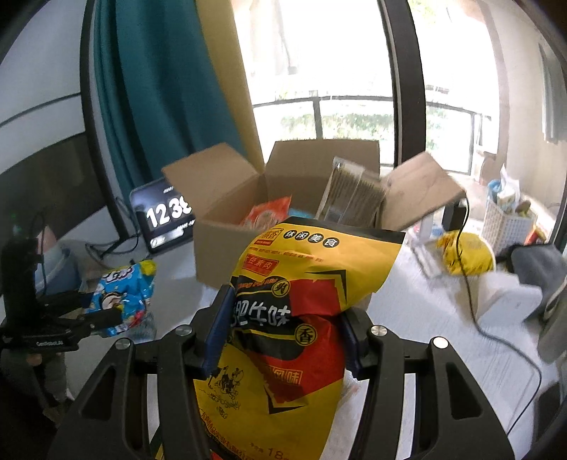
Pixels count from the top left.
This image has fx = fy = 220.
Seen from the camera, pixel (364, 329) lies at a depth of 7.8 centimetres.
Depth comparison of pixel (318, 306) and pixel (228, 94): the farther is pixel (228, 94).
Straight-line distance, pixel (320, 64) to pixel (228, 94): 154.4 centimetres.
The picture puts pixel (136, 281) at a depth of 19.5 centimetres.
